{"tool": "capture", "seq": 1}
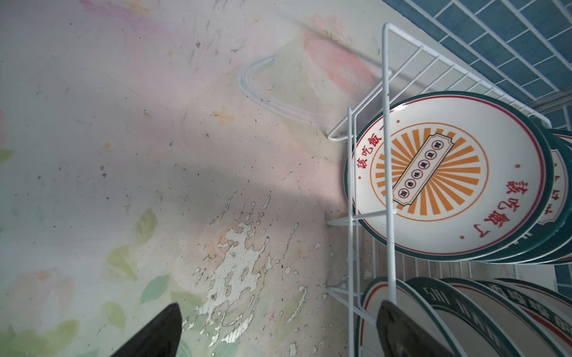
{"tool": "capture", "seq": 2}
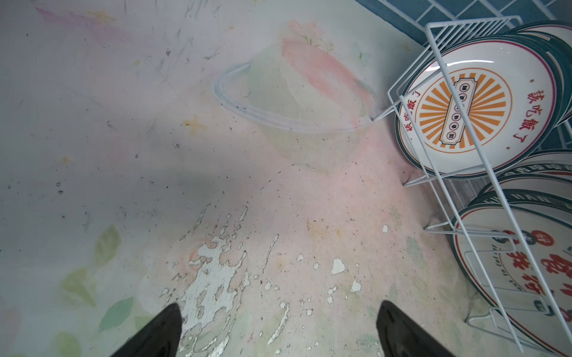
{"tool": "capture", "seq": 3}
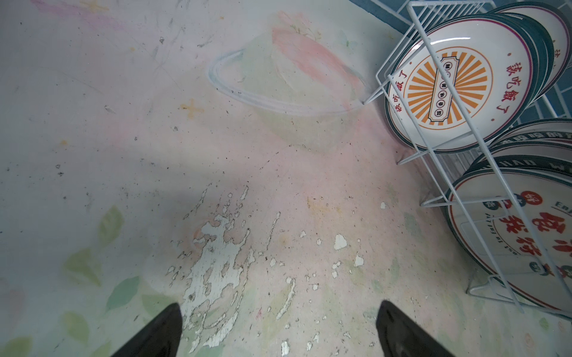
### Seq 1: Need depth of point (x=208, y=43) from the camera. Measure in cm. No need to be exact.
Estimated at 24 centimetres.

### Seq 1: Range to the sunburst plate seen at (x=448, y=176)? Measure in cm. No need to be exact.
I'd say 23 centimetres.

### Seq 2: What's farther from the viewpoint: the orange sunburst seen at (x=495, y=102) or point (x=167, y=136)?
I think the orange sunburst seen at (x=495, y=102).

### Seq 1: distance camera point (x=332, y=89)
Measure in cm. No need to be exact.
31 centimetres from the camera.

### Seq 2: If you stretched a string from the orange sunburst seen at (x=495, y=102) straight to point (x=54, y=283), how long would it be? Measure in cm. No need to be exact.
Best guess: 52 centimetres.

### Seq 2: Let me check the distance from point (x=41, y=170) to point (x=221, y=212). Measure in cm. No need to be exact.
I get 15 centimetres.

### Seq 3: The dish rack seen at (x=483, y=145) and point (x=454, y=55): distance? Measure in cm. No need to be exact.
That's roughly 16 centimetres.

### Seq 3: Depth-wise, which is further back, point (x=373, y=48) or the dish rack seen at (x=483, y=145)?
Point (x=373, y=48) is farther.

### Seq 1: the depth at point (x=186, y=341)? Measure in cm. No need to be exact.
19 centimetres or so.

